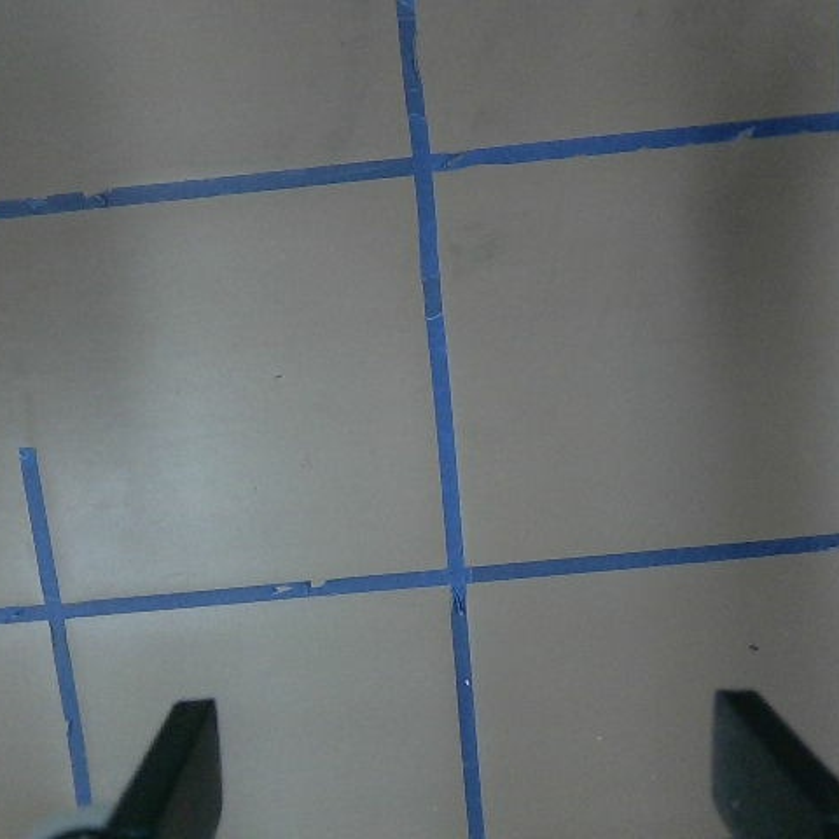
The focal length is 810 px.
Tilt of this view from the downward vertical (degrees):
9°
